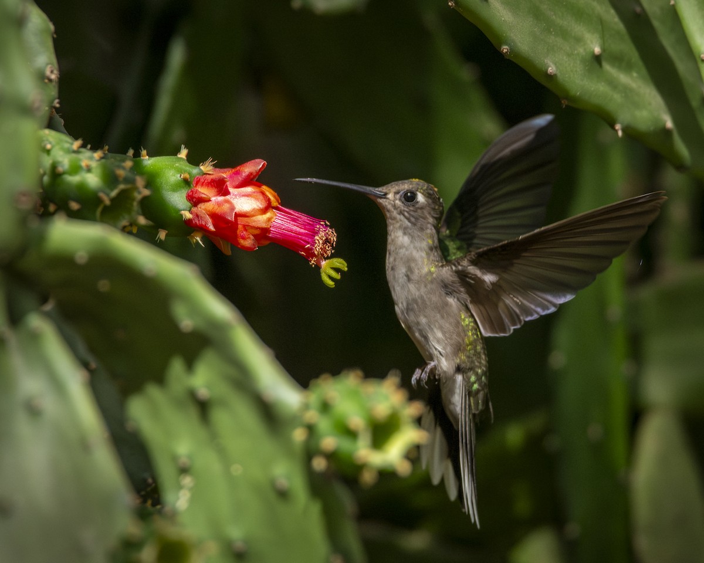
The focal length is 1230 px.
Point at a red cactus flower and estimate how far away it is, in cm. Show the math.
Pixel: (256, 217)
Endpoints: (191, 189), (344, 260)
Apparent span = √((344 − 191)² + (260 − 189)²) = 169 px
Actual span ≈ 4.4 cm
Distance = focal length × actual span / apparent span = 1230 × 4.4 / 169 = 32.0 cm
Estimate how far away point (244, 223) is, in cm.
31.8
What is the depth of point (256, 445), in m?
0.308
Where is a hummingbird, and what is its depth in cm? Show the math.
Pixel: (488, 277)
Endpoints: (421, 463), (553, 116)
Apparent span = √((553 − 421)² + (463 − 116)²) = 371 px
Actual span ≈ 11.1 cm
Distance = focal length × actual span / apparent span = 1230 × 11.1 / 371 = 36.8 cm
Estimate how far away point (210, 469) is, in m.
0.316
